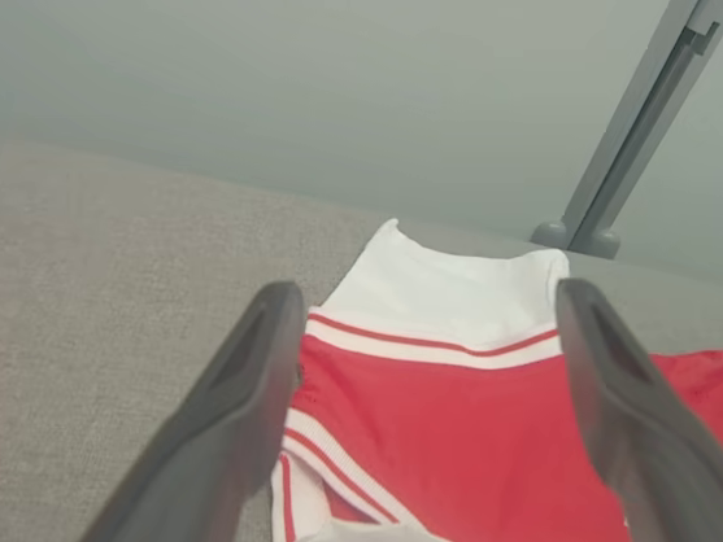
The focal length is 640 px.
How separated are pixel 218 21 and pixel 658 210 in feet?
1.701

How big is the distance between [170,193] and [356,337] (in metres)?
0.148

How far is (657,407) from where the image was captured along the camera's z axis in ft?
0.246

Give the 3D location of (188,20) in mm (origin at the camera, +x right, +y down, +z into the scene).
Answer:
(-148, -219, 566)

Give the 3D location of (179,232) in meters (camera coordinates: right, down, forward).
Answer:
(-0.090, -0.019, 0.332)

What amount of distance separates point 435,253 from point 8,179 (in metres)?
0.226

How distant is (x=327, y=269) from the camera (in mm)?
334

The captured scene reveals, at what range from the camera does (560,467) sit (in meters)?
0.255

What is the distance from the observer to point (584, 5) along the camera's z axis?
0.569 meters

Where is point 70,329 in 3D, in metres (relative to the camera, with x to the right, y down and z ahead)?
(-0.113, 0.023, 0.264)

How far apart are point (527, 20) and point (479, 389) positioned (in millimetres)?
429

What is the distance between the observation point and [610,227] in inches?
28.60

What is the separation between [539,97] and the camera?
622 millimetres

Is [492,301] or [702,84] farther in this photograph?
[702,84]

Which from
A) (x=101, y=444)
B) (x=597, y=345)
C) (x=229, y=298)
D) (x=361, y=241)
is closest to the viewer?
(x=597, y=345)

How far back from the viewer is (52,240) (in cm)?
30.7

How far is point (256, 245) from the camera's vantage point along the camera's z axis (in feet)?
1.107

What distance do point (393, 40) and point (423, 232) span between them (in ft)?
0.863

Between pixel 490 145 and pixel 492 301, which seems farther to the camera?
pixel 490 145

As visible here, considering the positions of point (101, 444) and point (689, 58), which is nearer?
point (101, 444)

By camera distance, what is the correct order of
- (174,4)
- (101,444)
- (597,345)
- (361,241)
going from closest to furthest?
(597,345), (101,444), (361,241), (174,4)

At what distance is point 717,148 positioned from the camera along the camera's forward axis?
663 millimetres

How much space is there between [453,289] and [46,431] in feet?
0.640
